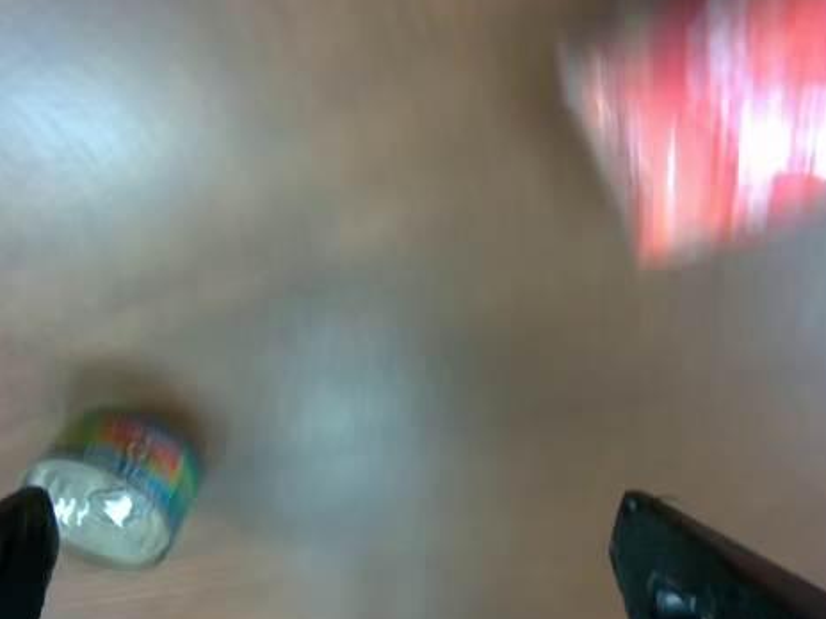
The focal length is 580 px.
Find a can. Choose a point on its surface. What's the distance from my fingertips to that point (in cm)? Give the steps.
Where the fingertips would meet: at (333, 516), depth: about 9.5 cm
Can: at (116, 474), depth: about 24.5 cm
Ahead = object depth - fingertip depth = 24.5 - 9.5 = 15.0 cm
Right of the fingertips: about -9.3 cm
Down from the fingertips: about 3.8 cm
Total distance = sqrt(ahead^2 + right^2 + down^2) = sqrt(15.0^2 + (-9.3)^2 + 3.8^2) = 18.1 cm
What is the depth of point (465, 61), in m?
0.163
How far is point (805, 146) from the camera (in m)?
0.130
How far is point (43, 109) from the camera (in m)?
0.195
